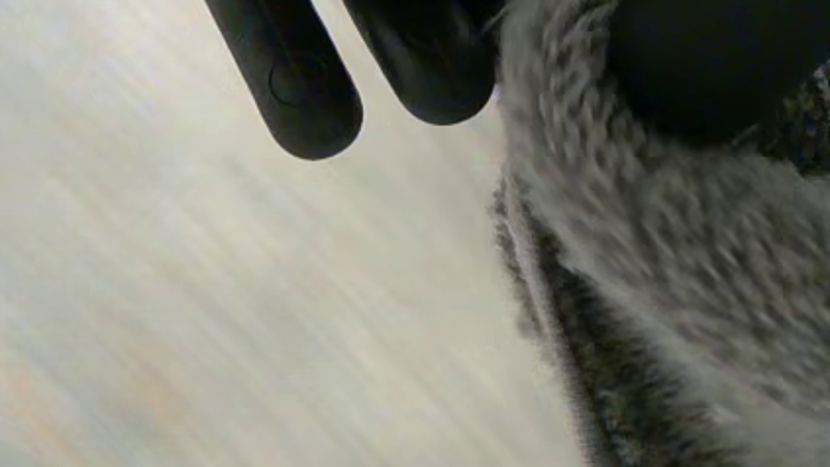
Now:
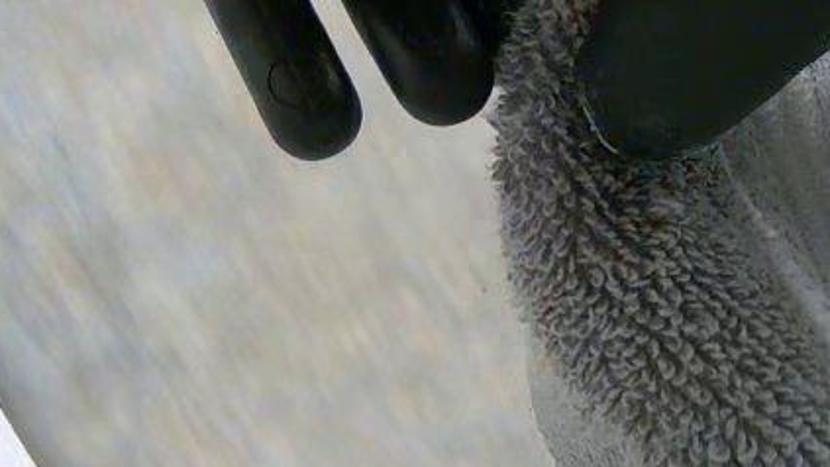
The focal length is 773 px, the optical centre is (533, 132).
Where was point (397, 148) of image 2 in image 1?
[271, 456]
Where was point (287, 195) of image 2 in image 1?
out of view
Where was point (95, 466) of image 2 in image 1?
out of view
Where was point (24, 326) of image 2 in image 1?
out of view
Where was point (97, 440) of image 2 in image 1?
out of view
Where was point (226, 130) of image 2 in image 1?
out of view
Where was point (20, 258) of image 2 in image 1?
out of view
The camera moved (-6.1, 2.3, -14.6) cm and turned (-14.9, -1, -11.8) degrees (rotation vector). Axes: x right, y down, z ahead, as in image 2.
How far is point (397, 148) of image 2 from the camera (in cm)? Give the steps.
Same point in image 1: (271, 456)
Lens distortion: small
With the camera's turn undone = (271, 456) rotated by (14.9, 1, 11.8) degrees = (265, 185)
Shift in x = 265 - 397 = -132 px
Pixels from centre = 265 - 533 = -268 px
Depth = (focal length * move right - pixels from centre * move ahead) / shift = (773 * (-6.1) - (-268) * (-14.6)) / (-132) = (-4715.3 - 3912.8) / (-132) = -8628.1 / (-132) = 65.4 cm
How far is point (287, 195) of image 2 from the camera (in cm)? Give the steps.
Same point in image 1: out of view, so can't triangulate
Depth by eye: about 62.5 cm
